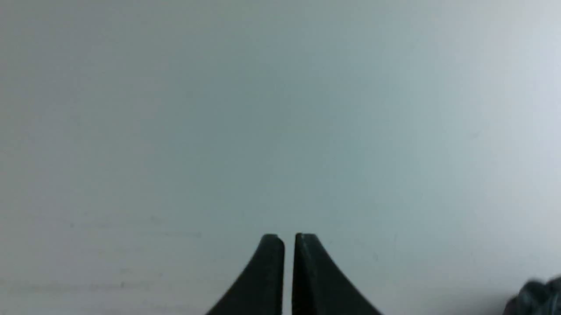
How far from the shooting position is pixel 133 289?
777 mm

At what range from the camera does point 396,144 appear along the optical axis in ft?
2.38

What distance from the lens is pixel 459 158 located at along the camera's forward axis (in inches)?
28.92

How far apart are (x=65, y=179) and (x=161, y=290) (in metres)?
0.28

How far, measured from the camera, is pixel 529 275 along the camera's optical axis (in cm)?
79.4

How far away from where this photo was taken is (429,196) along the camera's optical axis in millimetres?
748

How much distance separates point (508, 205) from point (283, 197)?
0.43 metres

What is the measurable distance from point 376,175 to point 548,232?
0.36m

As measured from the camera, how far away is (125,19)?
66.8cm

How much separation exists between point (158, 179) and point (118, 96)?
0.523ft

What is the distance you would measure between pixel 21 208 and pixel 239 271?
1.353 feet

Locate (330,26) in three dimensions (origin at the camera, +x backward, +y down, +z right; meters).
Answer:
(-0.696, -0.240, 0.084)

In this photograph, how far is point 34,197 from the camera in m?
0.72

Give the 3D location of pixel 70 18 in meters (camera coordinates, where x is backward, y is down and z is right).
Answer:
(-0.663, -0.241, -0.354)

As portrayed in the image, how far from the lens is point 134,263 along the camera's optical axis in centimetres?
76.0

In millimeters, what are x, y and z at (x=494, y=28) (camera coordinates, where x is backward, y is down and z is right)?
(-715, -241, 381)

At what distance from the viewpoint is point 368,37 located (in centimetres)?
70.3

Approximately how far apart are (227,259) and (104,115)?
1.135 feet
